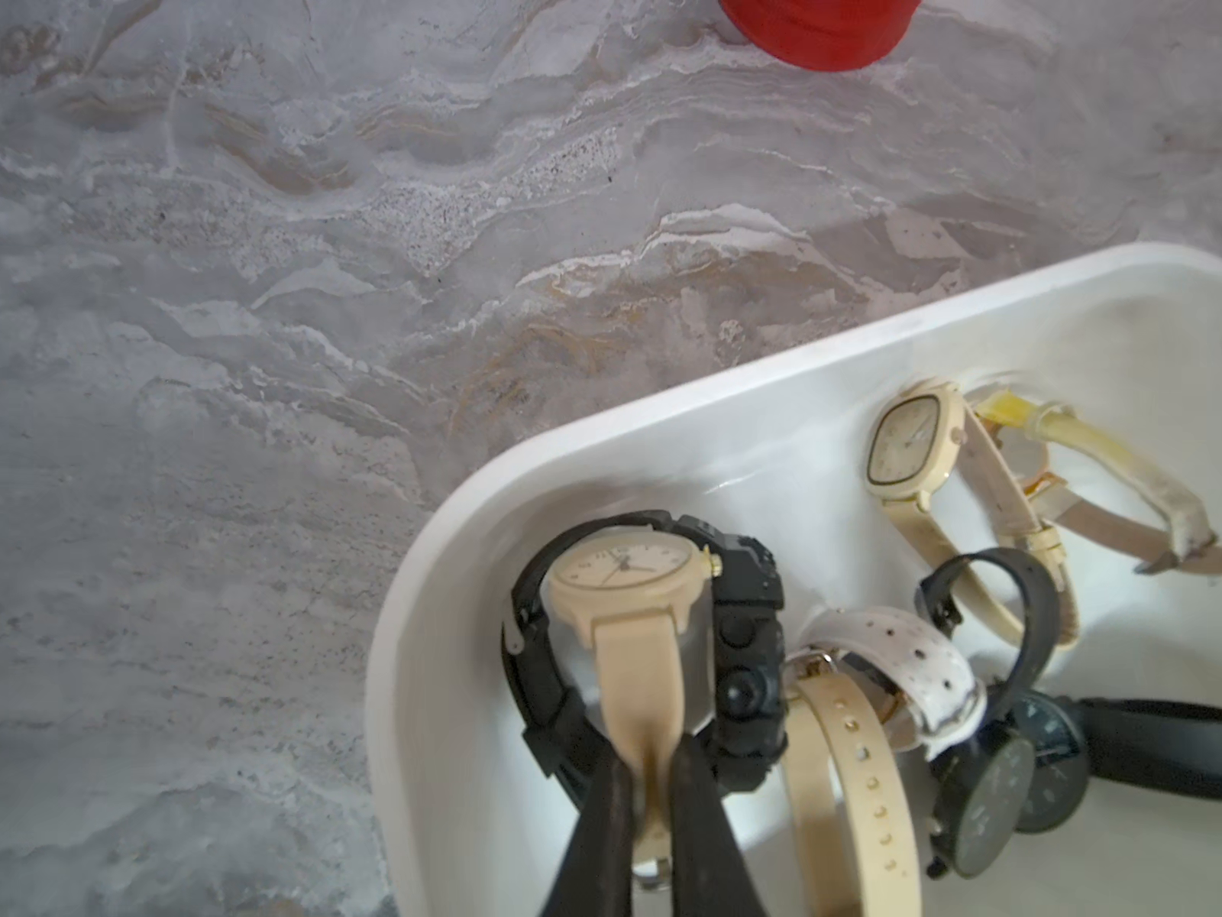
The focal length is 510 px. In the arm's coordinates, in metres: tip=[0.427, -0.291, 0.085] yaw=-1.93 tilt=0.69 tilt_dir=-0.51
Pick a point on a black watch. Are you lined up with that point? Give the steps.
Black watch: at (748, 692)
Spot straight below the gripper: (657, 759)
Offset right in the picture ≈ 0.020 m
Offset up in the picture ≈ 0.009 m
Picture right, in the arm's axes = (cos(yaw), sin(yaw)) = (cos(-1.93), sin(-1.93)) = (-0.352, -0.936)
Picture up, in the arm's axes = (-sin(yaw), cos(yaw)) = (0.936, -0.352)
Move = offset right · picture right + offset up · picture up = 0.020 · (-0.352, -0.936) + 0.009 · (0.936, -0.352) = (0.001, -0.022) m
New position = tip + move = (0.427, -0.291) + (0.001, -0.022) = (0.428, -0.313) m
Distance to move = √(0.001² + (-0.022)²) = 0.022 m
Lined up (within 0.02 m)? 0.022 ≥ 0.02, so no
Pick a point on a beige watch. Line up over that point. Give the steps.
Beige watch: at (864, 883)
Spot straight below the gripper: (657, 759)
Offset right in the picture ≈ 0.047 m
Offset up in the picture ≈ -0.029 m
Picture right, in the arm's axes = (cos(yaw), sin(yaw)) = (cos(-1.93), sin(-1.93)) = (-0.352, -0.936)
Picture up, in the arm's axes = (-sin(yaw), cos(yaw)) = (0.936, -0.352)
Move = offset right · picture right + offset up · picture up = 0.047 · (-0.352, -0.936) + (-0.029) · (0.936, -0.352) = (-0.044, -0.034) m
New position = tip + move = (0.427, -0.291) + (-0.044, -0.034) = (0.383, -0.325) m
Distance to move = √((-0.044)² + (-0.034)²) = 0.056 m
Lined up before moving (within 0.02 m)? 0.056 ≥ 0.02, so no
